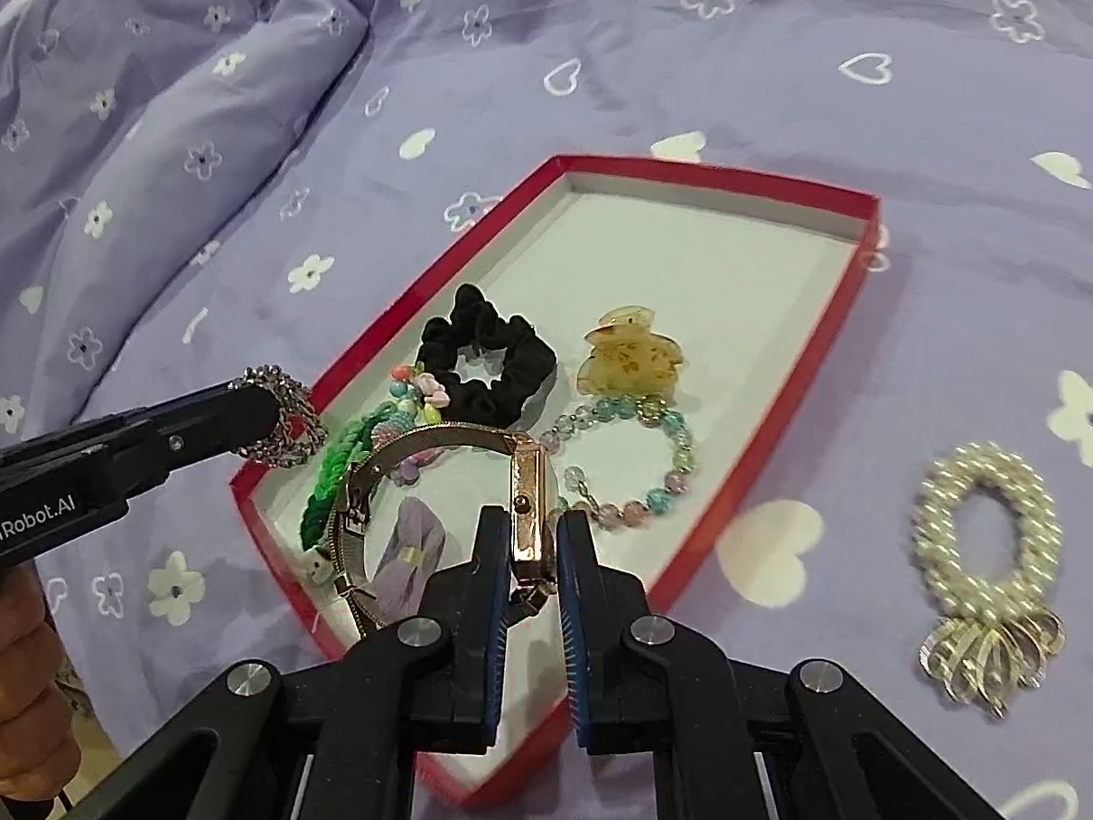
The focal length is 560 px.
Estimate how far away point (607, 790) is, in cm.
13.4
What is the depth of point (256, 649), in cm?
21.8
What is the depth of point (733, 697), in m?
0.06
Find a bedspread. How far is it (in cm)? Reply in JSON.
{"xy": [241, 96], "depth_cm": 53.5}
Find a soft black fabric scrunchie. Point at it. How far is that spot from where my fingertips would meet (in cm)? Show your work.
Where the fingertips would meet: at (530, 533), depth ~ 12.9 cm
Soft black fabric scrunchie: at (477, 328), depth ~ 26.9 cm
Forward = object depth - fingertip depth = 26.9 - 12.9 = 14.0 cm
Right of the fingertips ~ -2.5 cm
Down from the fingertips ~ -6.1 cm
Distance = sqrt(forward**2 + right**2 + down**2) = sqrt(14.0**2 + (-2.5)**2 + (-6.1)**2) = 15.5 cm
